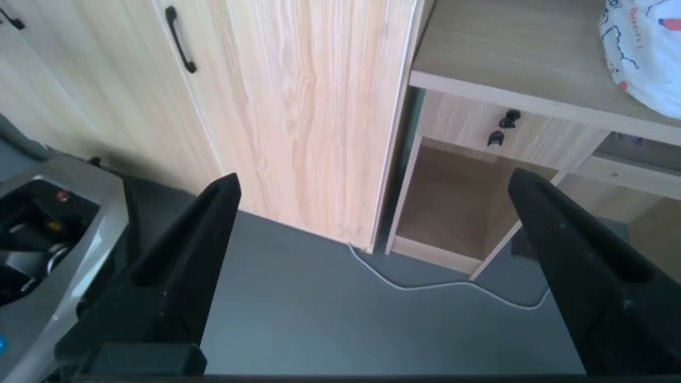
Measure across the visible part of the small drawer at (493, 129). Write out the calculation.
True size ~ 28.8 cm
Edge pixels: (420, 112), (591, 152)
Size in the image = sqrt((591 - 420)**2 + (152 - 112)**2) = 176 px
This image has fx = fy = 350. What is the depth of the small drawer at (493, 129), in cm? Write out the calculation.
Distance = focal length * true size / size in the image = 350 * 28.8 / 176 = 57.3 cm
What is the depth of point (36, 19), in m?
0.74
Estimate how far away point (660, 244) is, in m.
1.02
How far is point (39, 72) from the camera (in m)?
0.89
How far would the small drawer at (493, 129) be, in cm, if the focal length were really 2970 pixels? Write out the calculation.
Distance = focal length * true size / size in the image = 2970 * 28.8 / 176 = 486.0 cm
